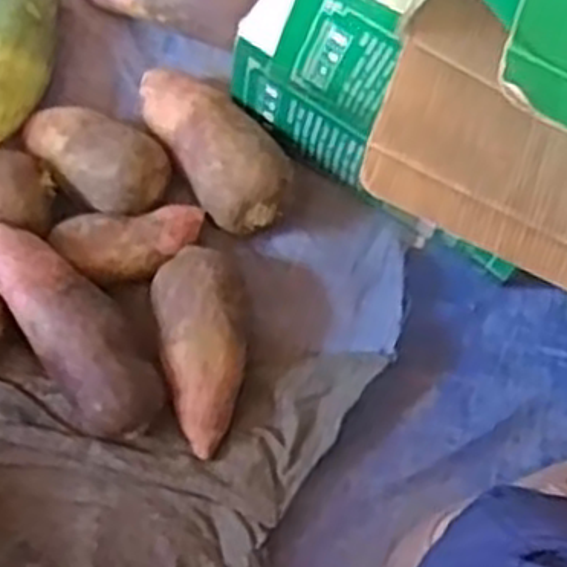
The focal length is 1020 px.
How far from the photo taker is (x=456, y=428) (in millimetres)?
806

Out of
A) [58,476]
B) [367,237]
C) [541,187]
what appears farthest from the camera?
[367,237]

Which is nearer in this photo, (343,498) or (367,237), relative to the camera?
(343,498)

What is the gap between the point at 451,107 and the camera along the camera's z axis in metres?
0.592

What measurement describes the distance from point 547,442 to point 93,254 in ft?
1.268

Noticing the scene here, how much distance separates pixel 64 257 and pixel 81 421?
0.134 m

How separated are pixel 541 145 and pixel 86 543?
0.432 metres

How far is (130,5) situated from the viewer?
897 millimetres

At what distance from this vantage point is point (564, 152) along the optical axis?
61.8 centimetres

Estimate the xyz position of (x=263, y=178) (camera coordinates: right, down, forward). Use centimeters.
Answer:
(-1.6, -8.1, 80.3)

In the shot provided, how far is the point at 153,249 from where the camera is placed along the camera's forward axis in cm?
80.5

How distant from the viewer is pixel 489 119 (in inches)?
23.65

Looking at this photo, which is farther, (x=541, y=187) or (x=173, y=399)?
(x=173, y=399)

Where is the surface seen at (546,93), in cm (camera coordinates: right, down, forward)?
(11.2, -8.0, 45.5)

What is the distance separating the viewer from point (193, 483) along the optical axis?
76.3 centimetres

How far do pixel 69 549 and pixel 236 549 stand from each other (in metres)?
0.127

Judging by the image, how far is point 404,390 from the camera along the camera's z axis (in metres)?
0.816

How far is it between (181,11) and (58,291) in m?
0.274

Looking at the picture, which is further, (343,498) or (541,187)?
(343,498)

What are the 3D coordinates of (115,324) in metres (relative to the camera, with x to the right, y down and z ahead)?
(-0.125, 0.031, 0.750)

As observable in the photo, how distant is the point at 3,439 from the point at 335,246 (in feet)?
1.033

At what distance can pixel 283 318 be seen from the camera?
2.730 ft

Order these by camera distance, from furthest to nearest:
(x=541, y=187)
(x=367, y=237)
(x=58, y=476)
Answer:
(x=367, y=237), (x=58, y=476), (x=541, y=187)
